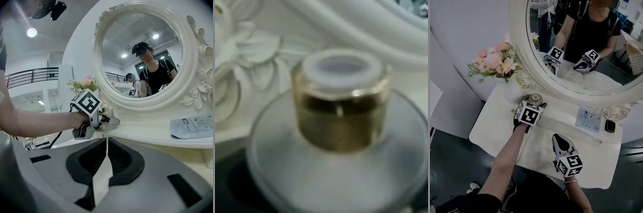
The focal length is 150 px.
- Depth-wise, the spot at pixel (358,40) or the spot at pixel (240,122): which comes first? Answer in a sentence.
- The closer one is the spot at pixel (358,40).
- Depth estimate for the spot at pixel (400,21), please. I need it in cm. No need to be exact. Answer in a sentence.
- Its depth is about 10 cm.
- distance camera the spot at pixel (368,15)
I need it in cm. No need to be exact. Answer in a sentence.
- Its depth is about 9 cm.
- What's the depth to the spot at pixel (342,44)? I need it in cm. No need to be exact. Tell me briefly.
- Estimated at 11 cm.
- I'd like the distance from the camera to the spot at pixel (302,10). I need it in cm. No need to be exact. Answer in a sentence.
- It's roughly 9 cm from the lens.
